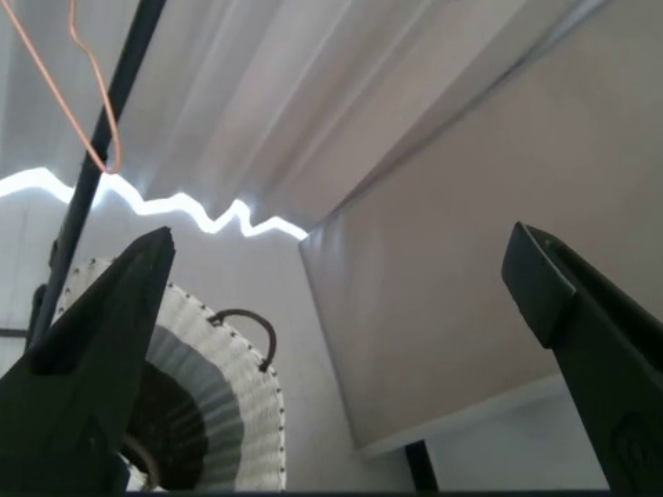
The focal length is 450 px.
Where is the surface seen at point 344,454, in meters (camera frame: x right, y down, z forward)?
(0.039, 0.640, 1.396)

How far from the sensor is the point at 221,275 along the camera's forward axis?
1453 millimetres

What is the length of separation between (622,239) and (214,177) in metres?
1.105

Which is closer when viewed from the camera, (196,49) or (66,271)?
(66,271)

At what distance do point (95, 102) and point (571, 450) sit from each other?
1458 millimetres

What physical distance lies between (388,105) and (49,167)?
969 millimetres

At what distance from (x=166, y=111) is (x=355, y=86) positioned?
1.671 feet

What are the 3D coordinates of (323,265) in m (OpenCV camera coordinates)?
(-0.031, 0.062, 1.657)

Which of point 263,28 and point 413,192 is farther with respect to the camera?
point 413,192

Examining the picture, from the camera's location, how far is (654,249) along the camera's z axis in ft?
3.225

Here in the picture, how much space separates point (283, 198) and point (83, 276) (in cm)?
88.8

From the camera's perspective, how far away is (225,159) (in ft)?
4.456

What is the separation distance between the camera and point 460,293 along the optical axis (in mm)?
1269

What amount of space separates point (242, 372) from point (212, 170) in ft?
2.359

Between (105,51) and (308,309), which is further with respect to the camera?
(308,309)

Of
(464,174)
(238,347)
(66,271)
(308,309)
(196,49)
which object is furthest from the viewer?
(308,309)

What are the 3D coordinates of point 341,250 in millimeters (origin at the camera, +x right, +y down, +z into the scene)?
(34, 6, 1607)

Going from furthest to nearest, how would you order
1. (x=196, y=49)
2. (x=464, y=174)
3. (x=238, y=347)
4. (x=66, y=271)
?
(x=464, y=174)
(x=196, y=49)
(x=238, y=347)
(x=66, y=271)

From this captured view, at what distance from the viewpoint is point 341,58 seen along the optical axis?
1.138 meters

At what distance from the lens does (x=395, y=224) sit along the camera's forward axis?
1.458 m

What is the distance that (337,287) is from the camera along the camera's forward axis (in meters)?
1.589

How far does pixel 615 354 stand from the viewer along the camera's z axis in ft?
0.458

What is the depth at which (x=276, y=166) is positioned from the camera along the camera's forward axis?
1.430 meters
